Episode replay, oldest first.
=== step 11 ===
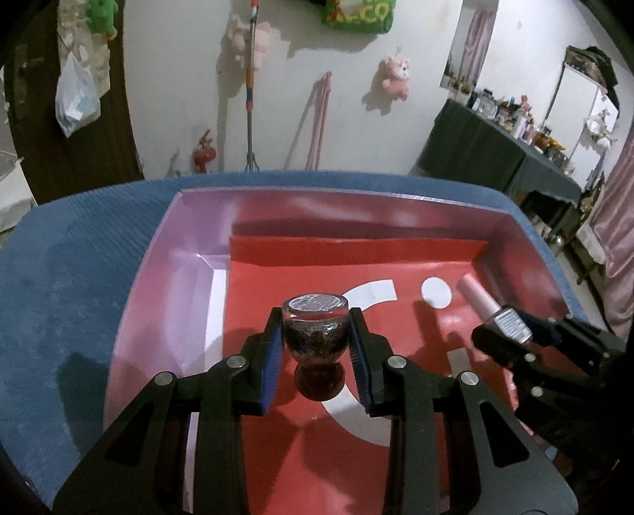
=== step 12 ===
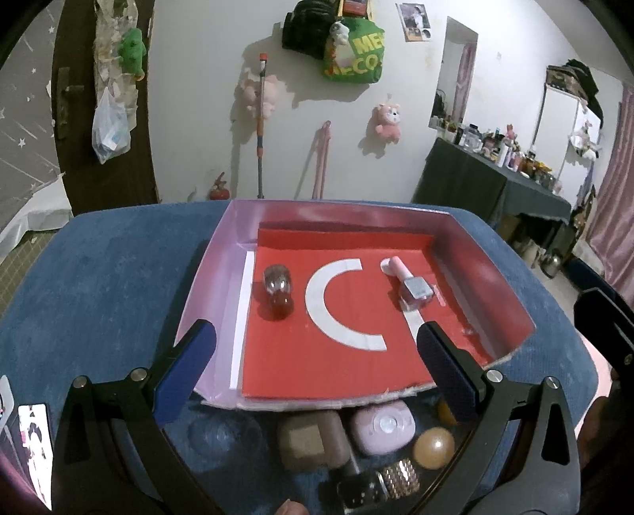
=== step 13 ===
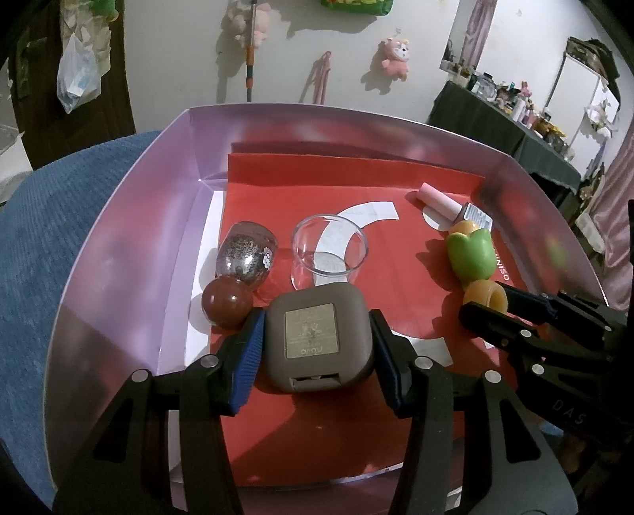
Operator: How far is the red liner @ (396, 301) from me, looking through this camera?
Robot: 14.4 cm
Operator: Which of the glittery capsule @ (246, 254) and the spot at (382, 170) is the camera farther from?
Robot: the spot at (382, 170)
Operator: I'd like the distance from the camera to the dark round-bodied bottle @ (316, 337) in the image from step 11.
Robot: 9.8 cm
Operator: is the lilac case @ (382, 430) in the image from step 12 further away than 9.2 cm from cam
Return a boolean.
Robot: true
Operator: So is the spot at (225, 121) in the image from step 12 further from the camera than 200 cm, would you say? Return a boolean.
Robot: false
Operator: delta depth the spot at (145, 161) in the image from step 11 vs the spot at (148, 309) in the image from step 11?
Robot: 102.2 cm
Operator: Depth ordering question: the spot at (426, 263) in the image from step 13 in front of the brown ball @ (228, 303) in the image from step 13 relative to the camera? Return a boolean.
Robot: false
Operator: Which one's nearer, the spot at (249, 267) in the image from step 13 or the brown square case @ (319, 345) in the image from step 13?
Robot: the brown square case @ (319, 345) in the image from step 13
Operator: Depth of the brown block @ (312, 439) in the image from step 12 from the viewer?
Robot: 13.0 cm
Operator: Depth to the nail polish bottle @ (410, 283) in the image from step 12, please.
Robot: 27.0 cm
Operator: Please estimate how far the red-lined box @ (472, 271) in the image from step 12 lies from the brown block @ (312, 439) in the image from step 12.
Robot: 27.6 cm
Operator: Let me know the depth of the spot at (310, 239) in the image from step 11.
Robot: 18.7 cm
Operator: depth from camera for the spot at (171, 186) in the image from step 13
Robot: 13.8 cm
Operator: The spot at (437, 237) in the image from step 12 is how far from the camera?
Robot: 34.5 cm
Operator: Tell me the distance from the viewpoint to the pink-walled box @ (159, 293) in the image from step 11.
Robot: 12.2 cm
